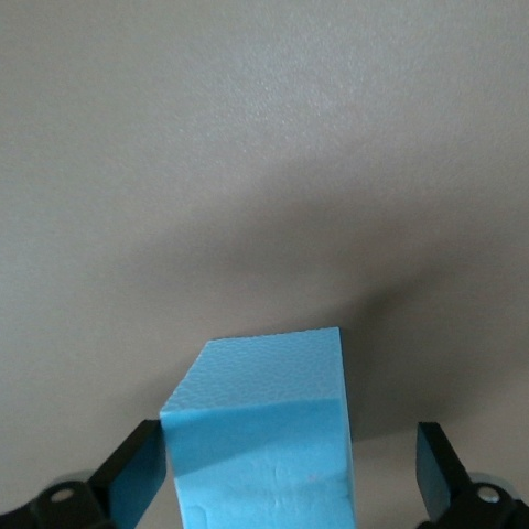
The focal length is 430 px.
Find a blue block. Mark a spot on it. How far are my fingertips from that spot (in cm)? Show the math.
Where the fingertips would meet: pixel (292, 430), depth ≈ 16.4 cm
Blue block: pixel (256, 429), depth ≈ 12.7 cm
Ahead = object depth − fingertip depth = 12.7 − 16.4 = -3.7 cm
Right of the fingertips ≈ -0.9 cm
Down from the fingertips ≈ -1.5 cm
Straight-line distance = √(ahead² + right² + down²) = √((-3.7)² + (-0.9)² + (-1.5)²) = 4.1 cm
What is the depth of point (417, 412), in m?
0.19
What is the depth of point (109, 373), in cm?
18.6
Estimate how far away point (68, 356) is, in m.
0.18
